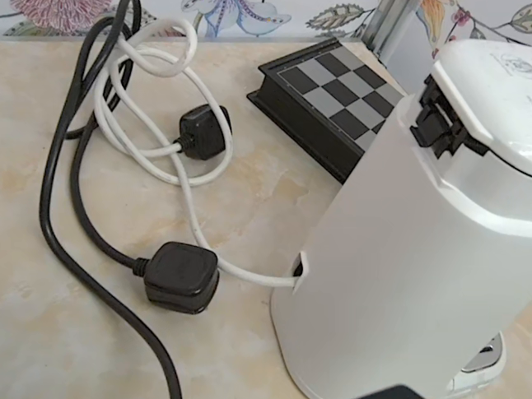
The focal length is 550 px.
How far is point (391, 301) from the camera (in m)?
0.32
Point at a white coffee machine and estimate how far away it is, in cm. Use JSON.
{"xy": [437, 231], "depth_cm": 29.0}
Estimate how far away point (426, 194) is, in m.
0.29
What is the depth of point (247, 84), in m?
0.61
